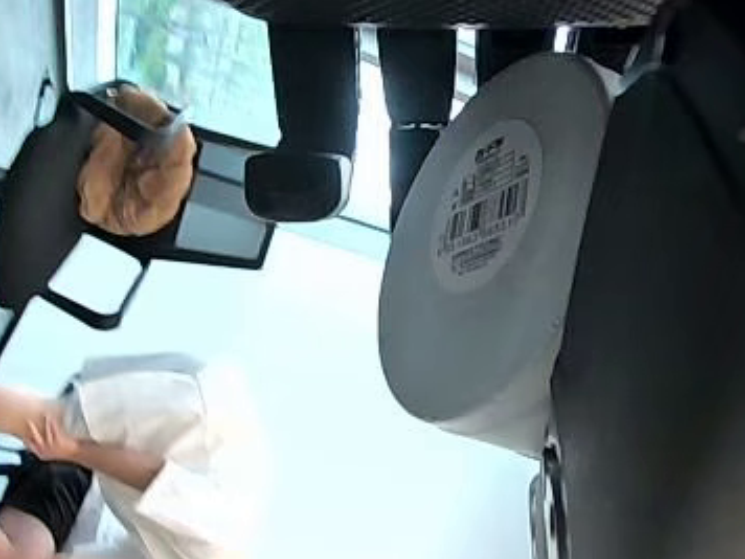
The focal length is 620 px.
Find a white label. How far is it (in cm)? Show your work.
Pixel: (488, 208)
Edges: (450, 290), (524, 122)
Span in the image = √((524 − 450)² + (290 − 122)²) = 184 px
Physical span ≈ 2.9 cm
Distance from the camera = focal length × physical span / span in the image = 620 × 2.9 / 184 = 9.8 cm
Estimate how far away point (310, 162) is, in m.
0.139
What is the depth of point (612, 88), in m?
0.082
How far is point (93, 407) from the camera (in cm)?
156.5
